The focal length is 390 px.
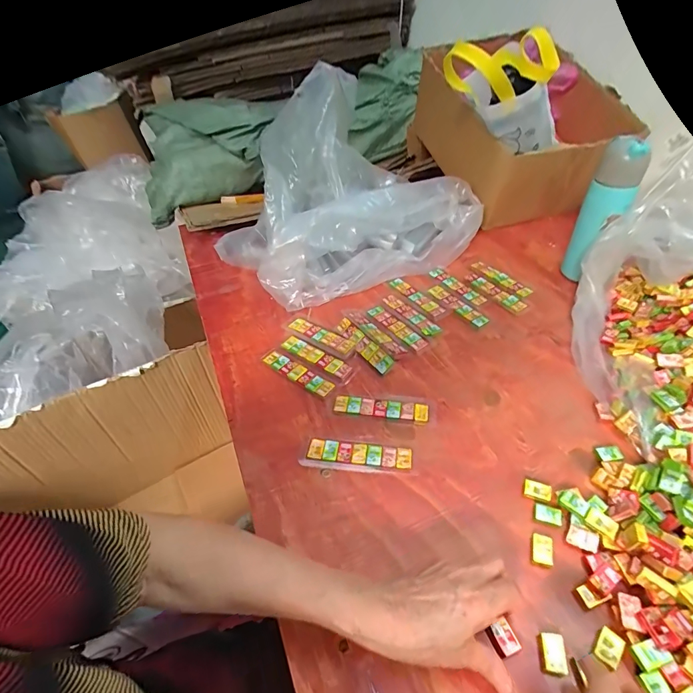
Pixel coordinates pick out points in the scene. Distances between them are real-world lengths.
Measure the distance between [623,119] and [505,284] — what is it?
45.8 centimetres

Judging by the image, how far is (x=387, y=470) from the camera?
1.440 feet

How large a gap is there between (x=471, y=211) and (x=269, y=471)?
0.613 metres

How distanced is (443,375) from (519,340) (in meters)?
0.140

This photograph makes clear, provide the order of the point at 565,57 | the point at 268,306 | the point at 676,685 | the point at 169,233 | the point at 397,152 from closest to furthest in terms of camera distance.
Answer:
the point at 676,685 → the point at 268,306 → the point at 565,57 → the point at 397,152 → the point at 169,233

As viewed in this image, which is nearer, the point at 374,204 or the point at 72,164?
the point at 374,204

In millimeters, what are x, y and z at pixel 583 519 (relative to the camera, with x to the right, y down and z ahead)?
(231, 169, 380)

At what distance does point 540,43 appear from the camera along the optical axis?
592 millimetres

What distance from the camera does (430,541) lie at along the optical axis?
15.29 inches

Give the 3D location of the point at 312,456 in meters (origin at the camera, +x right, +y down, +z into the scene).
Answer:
(-0.040, 0.128, 0.453)

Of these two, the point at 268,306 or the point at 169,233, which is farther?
the point at 169,233

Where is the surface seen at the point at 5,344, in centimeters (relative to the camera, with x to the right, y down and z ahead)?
(-86.4, -0.4, 98.7)

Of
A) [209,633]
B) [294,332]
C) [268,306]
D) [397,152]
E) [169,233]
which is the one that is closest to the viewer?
[209,633]

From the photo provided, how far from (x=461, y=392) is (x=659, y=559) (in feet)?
0.818

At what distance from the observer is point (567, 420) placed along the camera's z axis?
48.2 centimetres

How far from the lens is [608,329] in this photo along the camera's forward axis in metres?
0.563

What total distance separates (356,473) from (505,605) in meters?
0.188

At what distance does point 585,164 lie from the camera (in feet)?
2.444

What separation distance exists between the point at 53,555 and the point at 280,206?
0.565 m

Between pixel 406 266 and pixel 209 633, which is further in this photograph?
pixel 406 266

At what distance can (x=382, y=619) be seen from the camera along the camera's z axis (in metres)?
0.286

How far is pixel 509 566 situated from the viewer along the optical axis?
0.368 meters

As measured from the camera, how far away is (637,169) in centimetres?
55.3
